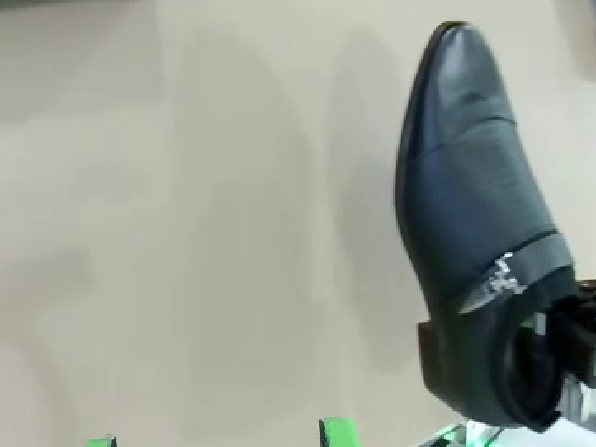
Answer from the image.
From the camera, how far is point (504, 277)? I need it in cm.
roughly 35.5 cm
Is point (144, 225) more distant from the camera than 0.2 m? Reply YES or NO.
YES
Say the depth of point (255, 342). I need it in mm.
roughly 433 mm
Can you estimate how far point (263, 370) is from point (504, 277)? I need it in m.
roughly 0.192 m
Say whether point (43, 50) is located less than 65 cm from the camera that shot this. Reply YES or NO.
YES
